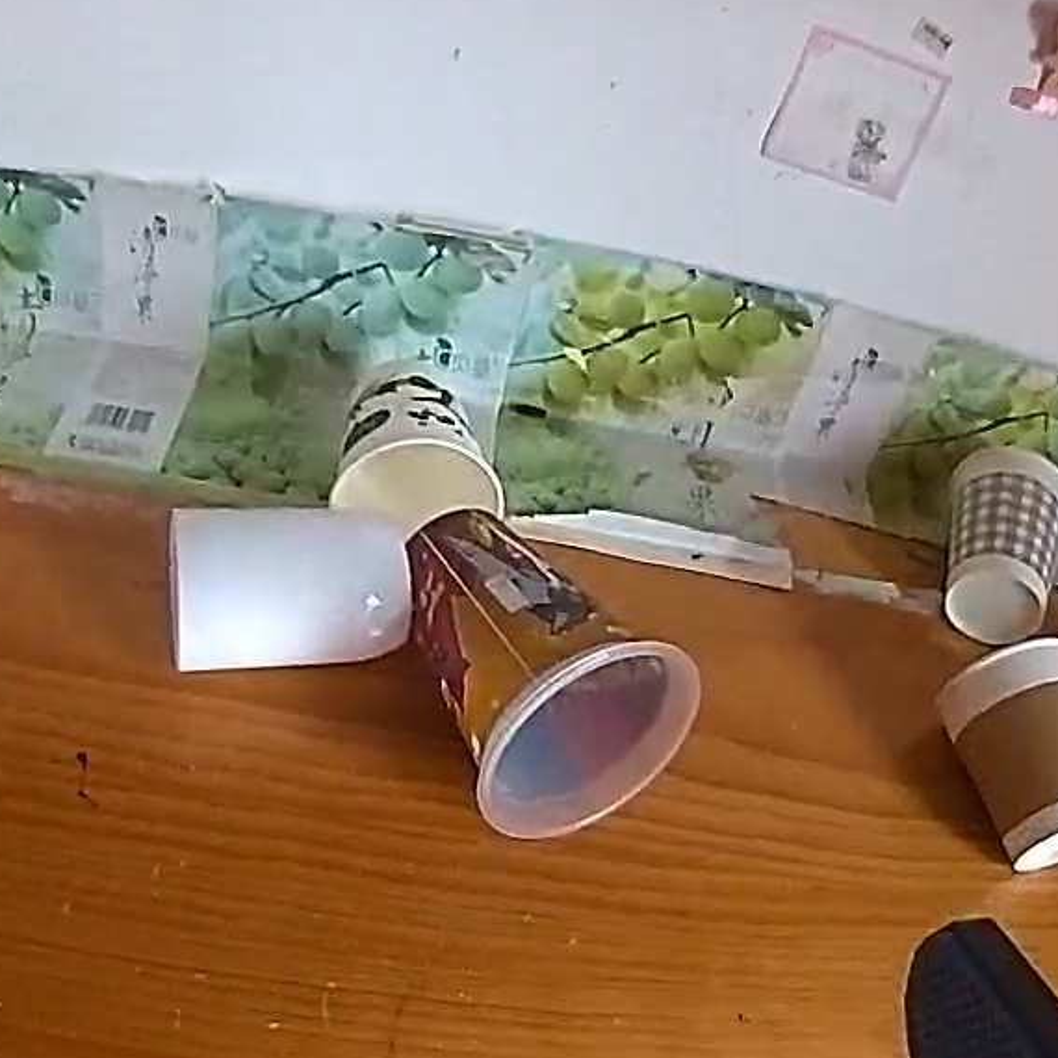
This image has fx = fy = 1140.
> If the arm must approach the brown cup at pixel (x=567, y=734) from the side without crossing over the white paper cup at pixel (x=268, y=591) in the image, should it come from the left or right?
Right.
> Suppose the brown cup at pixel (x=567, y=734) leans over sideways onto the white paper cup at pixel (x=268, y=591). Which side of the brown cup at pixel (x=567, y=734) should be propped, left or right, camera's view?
Left.
